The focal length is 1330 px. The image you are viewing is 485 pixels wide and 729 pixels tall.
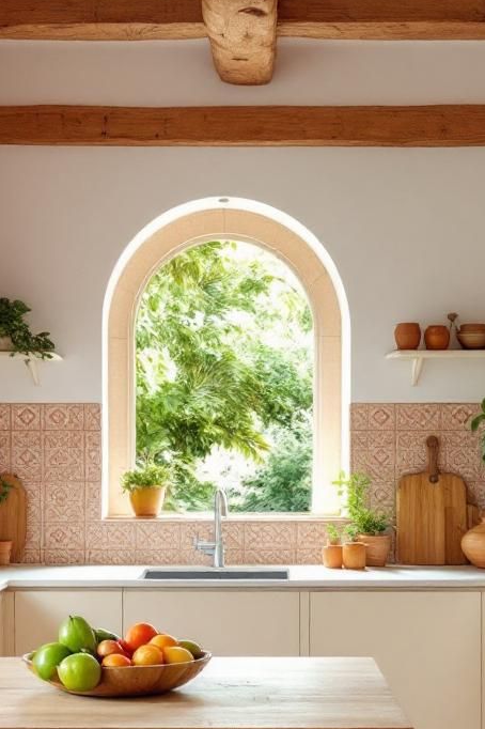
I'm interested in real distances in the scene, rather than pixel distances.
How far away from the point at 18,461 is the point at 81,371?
0.47 m

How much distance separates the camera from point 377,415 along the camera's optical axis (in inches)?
224

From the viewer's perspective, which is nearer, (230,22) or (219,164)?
(230,22)

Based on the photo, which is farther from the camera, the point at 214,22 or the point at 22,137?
the point at 22,137

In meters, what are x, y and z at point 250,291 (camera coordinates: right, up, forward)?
(0.04, 0.35, 6.46)

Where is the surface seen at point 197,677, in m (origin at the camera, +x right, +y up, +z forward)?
(-0.11, -0.77, 3.26)

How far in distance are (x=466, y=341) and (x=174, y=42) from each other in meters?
1.75

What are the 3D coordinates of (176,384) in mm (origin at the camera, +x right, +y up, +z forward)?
(-333, -101, 6752)

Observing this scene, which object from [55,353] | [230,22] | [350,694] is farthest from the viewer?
[55,353]

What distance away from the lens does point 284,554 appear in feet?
18.7

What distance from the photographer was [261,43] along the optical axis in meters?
4.95

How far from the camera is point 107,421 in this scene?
5.85 meters

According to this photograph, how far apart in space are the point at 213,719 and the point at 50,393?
3.05 meters

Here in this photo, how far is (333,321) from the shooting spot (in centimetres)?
598

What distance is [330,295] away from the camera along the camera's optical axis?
5.98 metres

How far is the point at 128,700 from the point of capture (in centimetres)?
303

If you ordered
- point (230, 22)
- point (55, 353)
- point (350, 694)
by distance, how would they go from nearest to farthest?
point (350, 694) → point (230, 22) → point (55, 353)

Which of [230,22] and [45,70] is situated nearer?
[230,22]

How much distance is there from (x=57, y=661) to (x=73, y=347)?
9.07 ft

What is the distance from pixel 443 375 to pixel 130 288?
57.5 inches

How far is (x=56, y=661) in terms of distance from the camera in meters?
3.05

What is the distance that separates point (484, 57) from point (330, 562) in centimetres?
223

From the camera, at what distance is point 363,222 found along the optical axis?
5.69 meters
